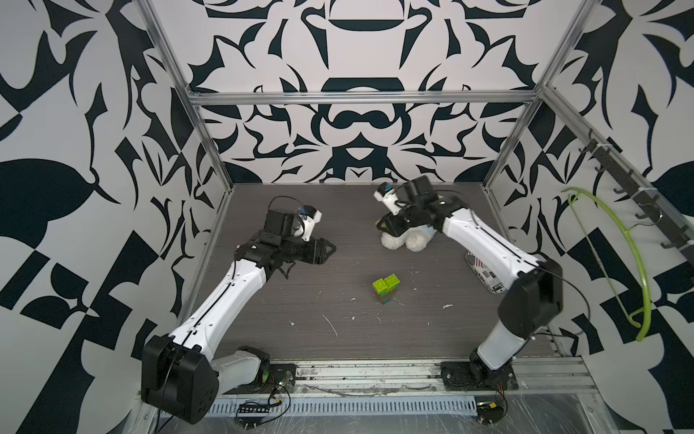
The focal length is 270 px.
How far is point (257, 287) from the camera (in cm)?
53.5
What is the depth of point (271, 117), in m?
1.019
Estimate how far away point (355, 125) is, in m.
1.052
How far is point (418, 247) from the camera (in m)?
0.898
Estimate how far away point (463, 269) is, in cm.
97.2
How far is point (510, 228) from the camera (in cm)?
113.5
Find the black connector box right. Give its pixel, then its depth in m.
(488, 413), 0.728 m
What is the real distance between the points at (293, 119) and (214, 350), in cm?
82.3
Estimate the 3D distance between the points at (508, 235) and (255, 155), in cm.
110.2
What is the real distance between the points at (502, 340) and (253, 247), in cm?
55.6
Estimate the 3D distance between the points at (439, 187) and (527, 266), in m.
0.814
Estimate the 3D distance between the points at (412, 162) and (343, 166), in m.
0.305
